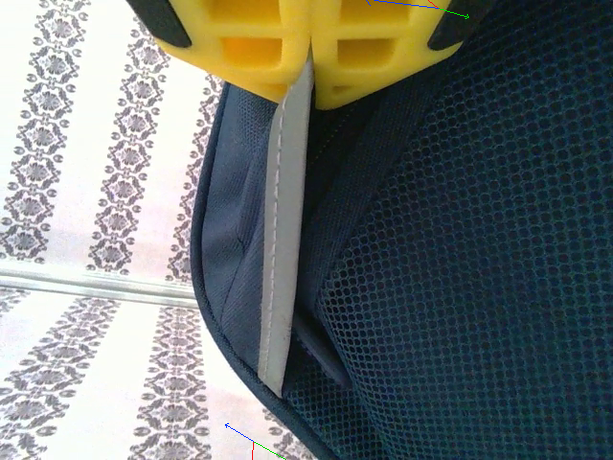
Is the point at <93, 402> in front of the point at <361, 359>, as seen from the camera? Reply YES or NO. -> NO.
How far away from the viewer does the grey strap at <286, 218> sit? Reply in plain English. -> Around 8.4cm.
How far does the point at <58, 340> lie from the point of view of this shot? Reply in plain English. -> About 48.5cm from the camera.
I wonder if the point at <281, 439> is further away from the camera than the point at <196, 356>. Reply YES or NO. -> NO.
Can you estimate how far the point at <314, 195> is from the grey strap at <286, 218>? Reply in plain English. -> ~1.8cm
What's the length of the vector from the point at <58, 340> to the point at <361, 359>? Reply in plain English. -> They're about 52.8cm apart.
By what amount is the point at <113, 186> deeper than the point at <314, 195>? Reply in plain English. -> It's 56.5cm deeper.
